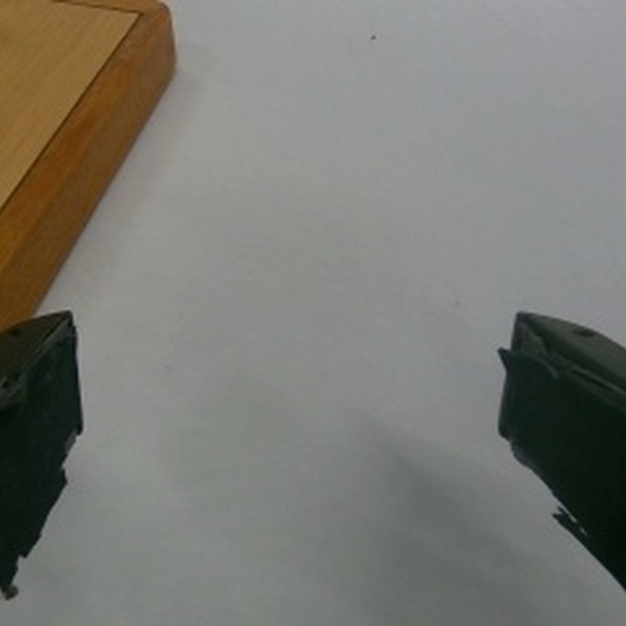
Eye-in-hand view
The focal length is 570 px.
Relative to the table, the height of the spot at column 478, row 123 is 0 millimetres.
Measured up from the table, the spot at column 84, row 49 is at 22 millimetres.
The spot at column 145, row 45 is 21 millimetres above the table.
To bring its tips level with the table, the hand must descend 22 millimetres.
